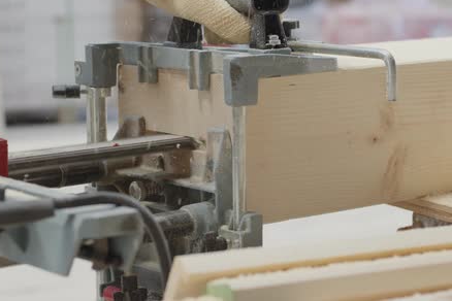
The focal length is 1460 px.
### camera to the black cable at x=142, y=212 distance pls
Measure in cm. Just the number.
146

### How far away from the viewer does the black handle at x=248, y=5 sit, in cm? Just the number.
196

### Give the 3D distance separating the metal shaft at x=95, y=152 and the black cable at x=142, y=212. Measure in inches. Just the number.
18

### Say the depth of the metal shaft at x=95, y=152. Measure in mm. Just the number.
1902

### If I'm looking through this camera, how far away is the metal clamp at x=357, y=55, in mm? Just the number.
1908

